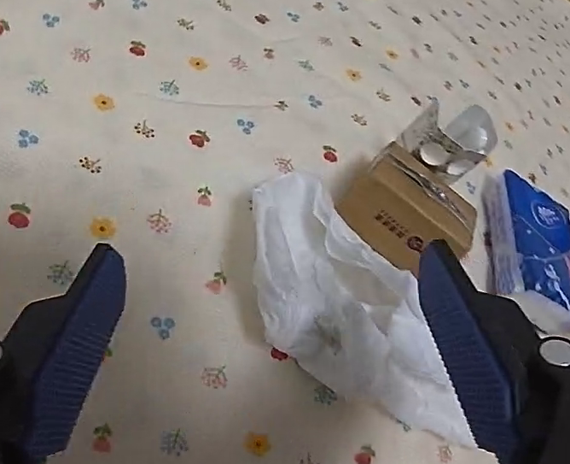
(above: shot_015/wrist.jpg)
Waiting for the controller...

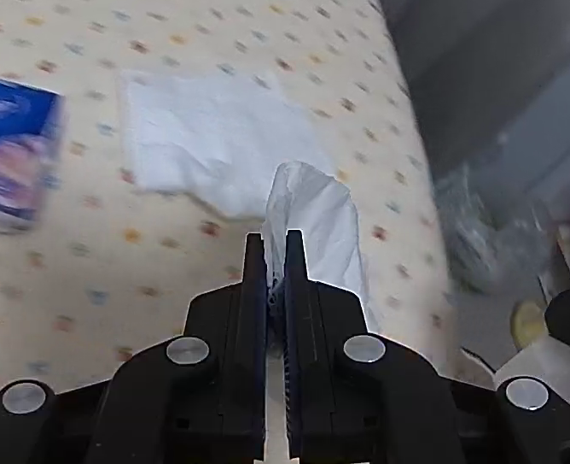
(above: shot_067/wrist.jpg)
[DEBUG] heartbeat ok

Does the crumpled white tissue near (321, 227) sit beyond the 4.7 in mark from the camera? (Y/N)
Y
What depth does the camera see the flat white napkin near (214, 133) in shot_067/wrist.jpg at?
10.3 in
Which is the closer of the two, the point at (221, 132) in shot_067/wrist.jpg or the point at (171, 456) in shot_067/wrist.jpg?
The point at (171, 456) in shot_067/wrist.jpg
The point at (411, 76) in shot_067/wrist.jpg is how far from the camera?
26.5 in
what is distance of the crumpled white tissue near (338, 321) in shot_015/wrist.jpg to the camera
5.9 in
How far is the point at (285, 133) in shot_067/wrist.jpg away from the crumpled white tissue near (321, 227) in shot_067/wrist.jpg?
5.6 in
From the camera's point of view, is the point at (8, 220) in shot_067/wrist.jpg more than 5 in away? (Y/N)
Y
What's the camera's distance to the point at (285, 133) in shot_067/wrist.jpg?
11.1 in
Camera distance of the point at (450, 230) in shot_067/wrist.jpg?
42.3 in
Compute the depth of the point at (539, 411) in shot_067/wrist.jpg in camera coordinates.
2.7 in
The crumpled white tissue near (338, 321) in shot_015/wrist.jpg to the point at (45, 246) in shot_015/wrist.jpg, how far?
3.4 in
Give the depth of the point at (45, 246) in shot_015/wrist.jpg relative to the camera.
5.6 in
